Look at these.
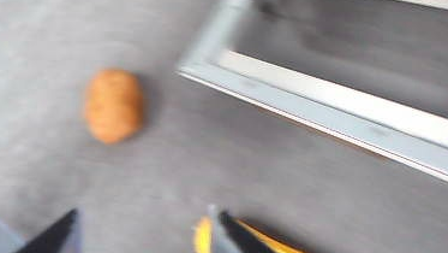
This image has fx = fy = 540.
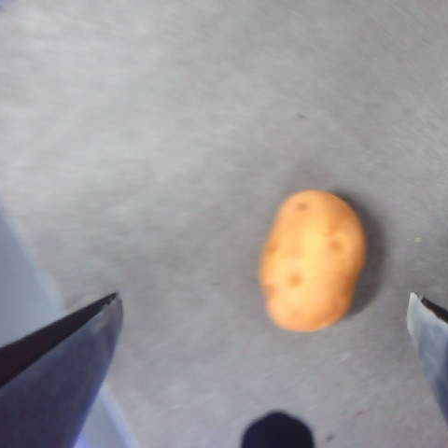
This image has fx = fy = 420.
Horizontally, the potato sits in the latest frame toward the right.
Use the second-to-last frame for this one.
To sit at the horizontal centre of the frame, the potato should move right.
